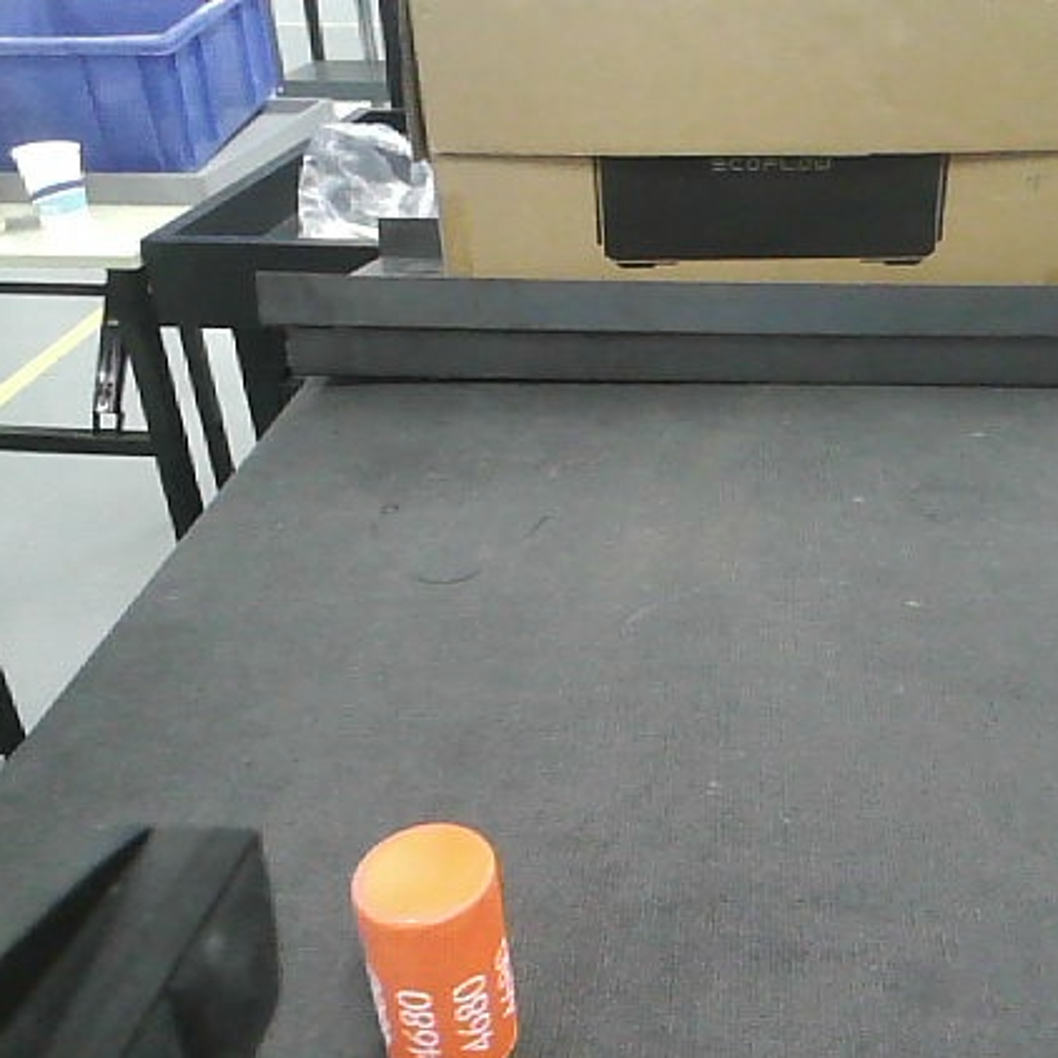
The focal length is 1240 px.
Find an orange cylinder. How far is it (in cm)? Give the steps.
Position in the image: (427, 888)
Opposite edges: (369, 971), (507, 943)
Size in the image = √((507 − 369)² + (971 − 943)²) = 141 px
Real size ≈ 4.3 cm
Distance from the camera = focal length × real size / size in the image = 1240 × 4.3 / 141 = 37.8 cm
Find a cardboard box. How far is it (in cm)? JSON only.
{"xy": [615, 139], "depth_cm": 83.6}
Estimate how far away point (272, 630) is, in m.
0.656
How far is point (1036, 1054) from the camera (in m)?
0.429
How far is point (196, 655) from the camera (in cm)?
64.1
